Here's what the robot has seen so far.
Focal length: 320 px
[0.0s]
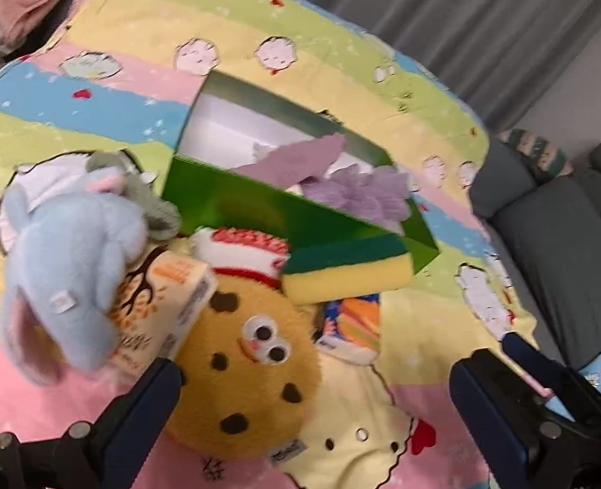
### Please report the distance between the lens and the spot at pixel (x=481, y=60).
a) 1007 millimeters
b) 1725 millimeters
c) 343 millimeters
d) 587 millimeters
a

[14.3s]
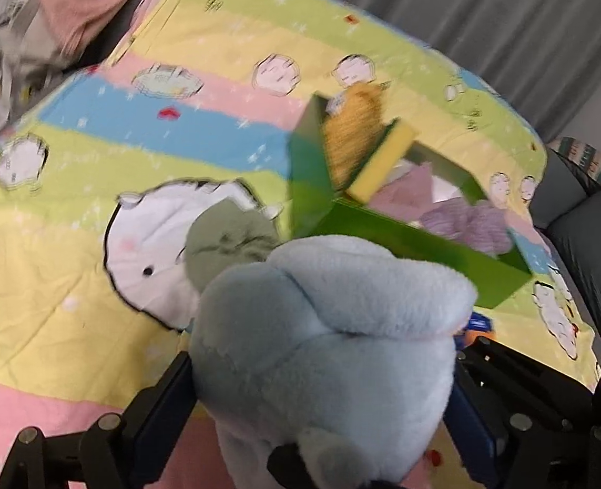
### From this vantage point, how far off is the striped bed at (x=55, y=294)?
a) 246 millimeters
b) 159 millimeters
b

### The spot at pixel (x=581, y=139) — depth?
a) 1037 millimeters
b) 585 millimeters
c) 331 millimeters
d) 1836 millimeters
a

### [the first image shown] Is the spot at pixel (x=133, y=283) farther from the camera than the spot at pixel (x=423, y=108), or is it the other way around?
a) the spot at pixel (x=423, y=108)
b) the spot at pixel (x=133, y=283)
a

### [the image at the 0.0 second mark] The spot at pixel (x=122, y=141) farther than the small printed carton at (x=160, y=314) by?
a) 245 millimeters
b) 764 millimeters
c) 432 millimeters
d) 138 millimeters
d

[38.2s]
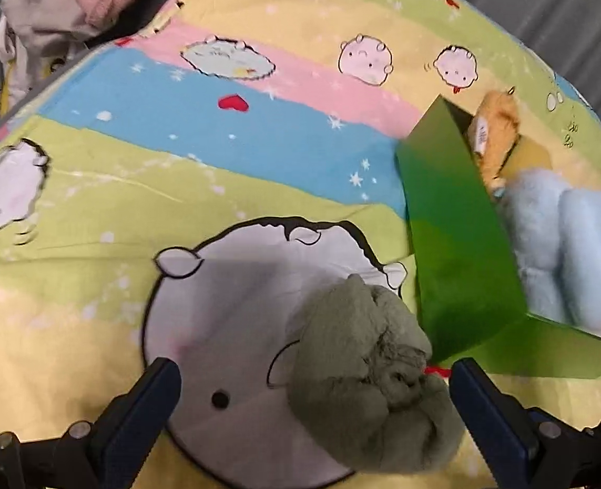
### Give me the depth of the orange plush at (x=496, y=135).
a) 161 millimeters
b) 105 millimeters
a

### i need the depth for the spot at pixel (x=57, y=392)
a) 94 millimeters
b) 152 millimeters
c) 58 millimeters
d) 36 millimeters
a

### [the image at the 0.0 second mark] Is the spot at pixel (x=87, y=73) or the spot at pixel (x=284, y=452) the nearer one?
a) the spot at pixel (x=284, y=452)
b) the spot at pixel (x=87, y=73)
a

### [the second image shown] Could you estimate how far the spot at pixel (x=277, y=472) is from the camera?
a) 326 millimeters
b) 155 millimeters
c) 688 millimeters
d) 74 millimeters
d

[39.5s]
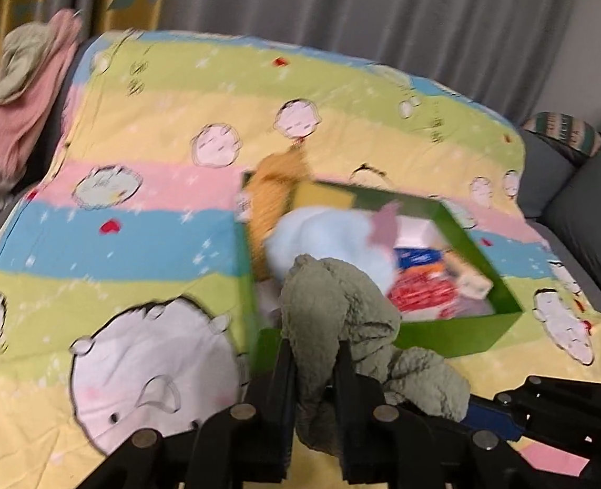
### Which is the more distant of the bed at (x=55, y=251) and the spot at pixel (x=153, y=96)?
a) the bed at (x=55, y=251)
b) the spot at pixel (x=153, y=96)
b

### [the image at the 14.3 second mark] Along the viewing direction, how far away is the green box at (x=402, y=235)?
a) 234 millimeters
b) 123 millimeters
a

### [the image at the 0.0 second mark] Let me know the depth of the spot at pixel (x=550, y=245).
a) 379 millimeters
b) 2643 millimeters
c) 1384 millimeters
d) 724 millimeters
d

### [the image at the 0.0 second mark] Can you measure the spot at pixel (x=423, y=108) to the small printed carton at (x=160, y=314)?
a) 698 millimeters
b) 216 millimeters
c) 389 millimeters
a

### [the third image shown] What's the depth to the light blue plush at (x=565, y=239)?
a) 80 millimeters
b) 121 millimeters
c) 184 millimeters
b

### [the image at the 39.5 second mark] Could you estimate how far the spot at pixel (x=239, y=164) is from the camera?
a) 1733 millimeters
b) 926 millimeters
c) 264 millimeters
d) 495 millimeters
d

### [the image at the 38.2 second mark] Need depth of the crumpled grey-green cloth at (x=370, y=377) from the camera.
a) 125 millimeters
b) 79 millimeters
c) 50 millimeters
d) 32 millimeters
a

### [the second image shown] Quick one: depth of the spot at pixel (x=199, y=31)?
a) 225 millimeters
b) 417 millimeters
b

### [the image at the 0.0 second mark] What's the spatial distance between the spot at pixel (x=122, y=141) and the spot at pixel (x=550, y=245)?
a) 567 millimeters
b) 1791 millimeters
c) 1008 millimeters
c

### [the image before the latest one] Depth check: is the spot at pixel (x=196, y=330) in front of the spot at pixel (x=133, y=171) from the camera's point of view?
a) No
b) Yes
b

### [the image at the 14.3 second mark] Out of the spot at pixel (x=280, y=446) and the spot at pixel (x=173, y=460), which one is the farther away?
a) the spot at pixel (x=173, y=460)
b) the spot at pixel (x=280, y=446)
a

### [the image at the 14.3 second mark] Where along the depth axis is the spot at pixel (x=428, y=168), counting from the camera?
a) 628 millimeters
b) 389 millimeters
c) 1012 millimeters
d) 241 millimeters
b

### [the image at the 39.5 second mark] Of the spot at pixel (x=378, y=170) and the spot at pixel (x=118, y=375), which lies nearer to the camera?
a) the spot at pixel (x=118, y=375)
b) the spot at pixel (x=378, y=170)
a

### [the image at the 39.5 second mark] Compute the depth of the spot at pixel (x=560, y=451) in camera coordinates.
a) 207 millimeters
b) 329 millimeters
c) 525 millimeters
a

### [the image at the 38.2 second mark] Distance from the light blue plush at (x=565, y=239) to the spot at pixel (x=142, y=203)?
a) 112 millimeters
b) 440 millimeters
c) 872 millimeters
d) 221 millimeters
d

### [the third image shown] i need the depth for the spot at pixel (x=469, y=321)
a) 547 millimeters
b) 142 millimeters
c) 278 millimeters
b

